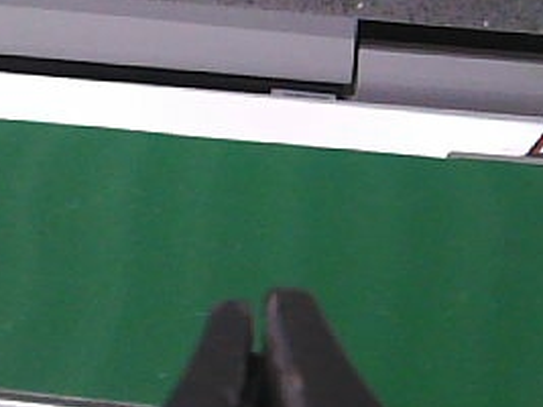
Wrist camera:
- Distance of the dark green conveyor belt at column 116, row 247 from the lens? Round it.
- Roughly 13 in.
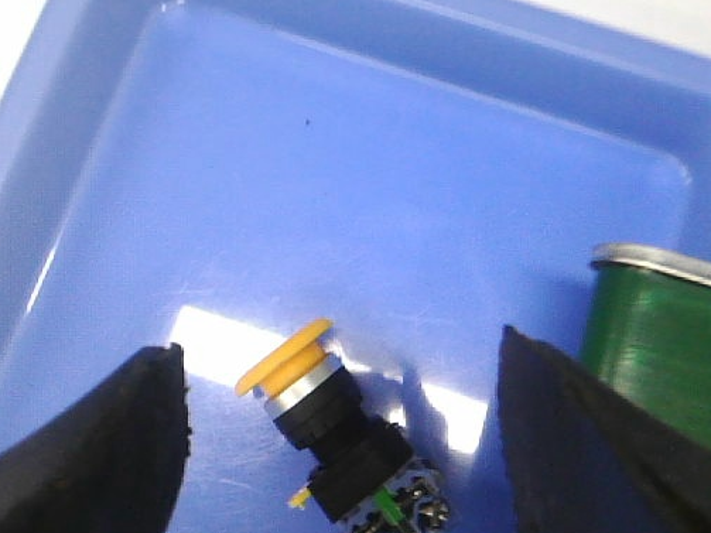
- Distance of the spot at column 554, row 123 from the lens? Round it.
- Roughly 10 in.
